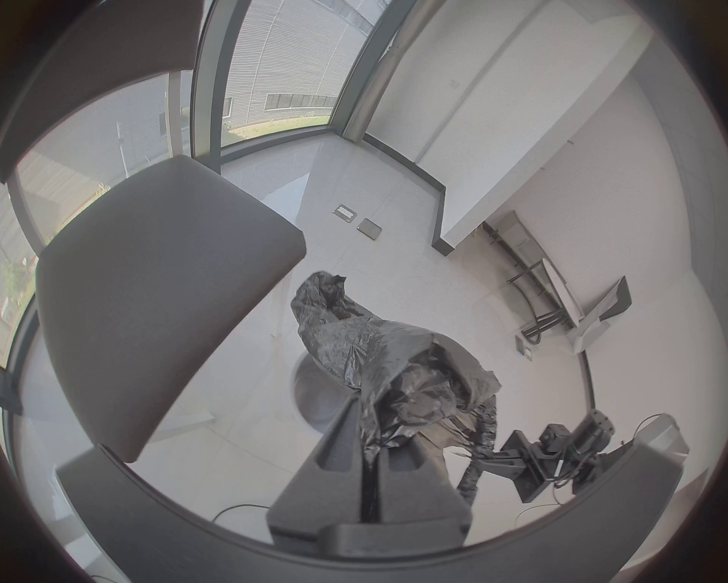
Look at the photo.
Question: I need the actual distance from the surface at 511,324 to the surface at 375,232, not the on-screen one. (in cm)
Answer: approx. 129.8cm

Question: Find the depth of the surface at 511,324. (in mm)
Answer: approx. 1339mm

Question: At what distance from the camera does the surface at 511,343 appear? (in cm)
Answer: approx. 121.5cm

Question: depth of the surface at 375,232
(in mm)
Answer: approx. 1090mm

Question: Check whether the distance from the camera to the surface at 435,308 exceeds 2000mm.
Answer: no

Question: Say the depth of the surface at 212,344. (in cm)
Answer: approx. 16.7cm

